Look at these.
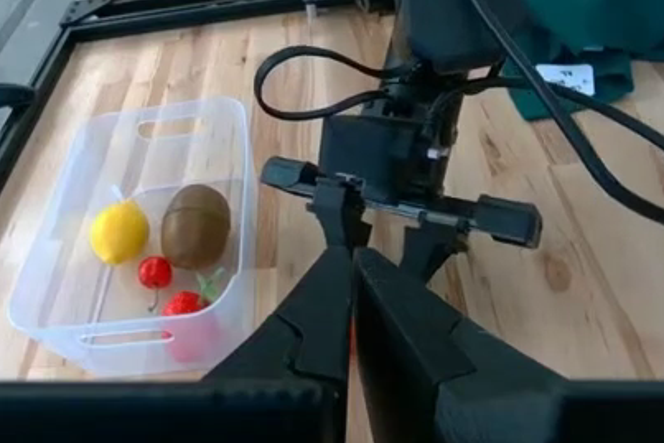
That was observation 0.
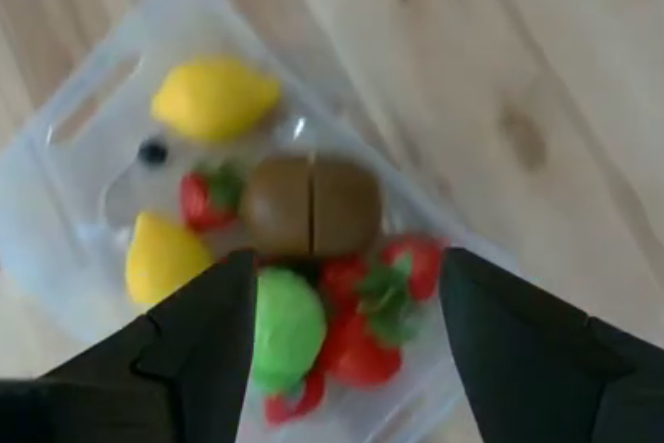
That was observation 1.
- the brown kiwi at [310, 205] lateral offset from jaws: left by 1.1 cm
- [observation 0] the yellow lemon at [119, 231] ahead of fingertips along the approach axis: 28.8 cm
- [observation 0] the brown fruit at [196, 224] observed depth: 39.9 cm
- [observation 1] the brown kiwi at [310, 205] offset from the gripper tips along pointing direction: 11.9 cm
